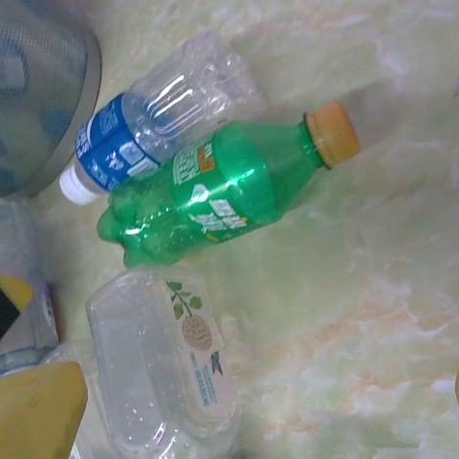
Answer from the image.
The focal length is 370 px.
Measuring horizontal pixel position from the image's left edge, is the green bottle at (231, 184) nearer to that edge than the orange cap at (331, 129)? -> yes
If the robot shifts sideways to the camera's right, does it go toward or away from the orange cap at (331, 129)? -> toward
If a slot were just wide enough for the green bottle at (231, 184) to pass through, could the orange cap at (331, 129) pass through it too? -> yes
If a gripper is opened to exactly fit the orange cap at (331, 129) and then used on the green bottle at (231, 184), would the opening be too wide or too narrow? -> too narrow
